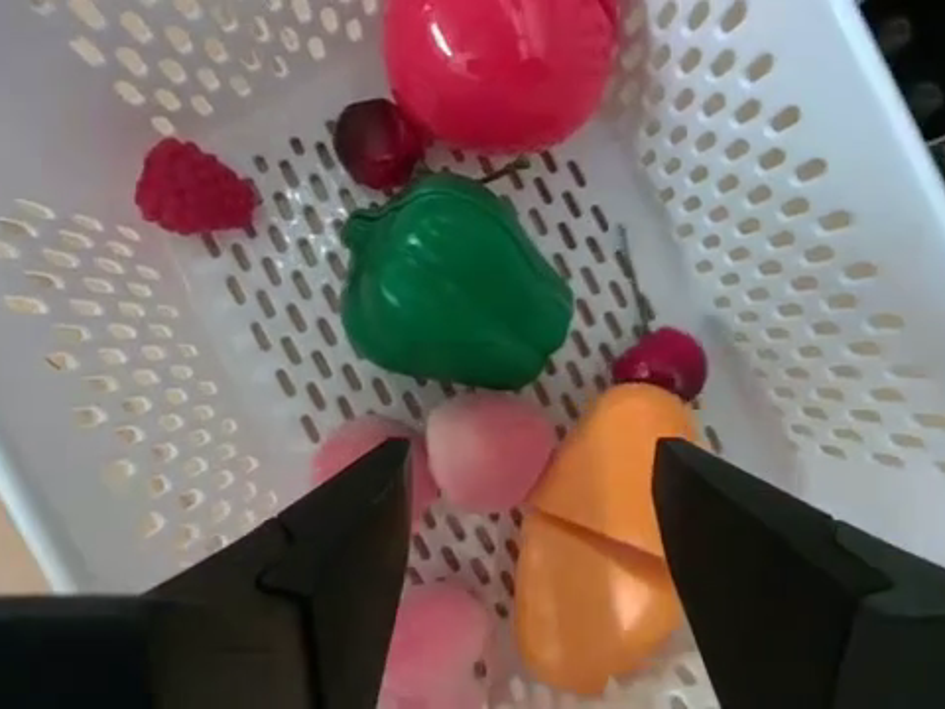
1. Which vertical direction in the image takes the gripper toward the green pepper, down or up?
up
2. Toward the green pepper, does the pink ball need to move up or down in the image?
up
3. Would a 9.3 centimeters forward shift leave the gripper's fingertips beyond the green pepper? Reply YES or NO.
YES
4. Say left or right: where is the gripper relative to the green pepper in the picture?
right
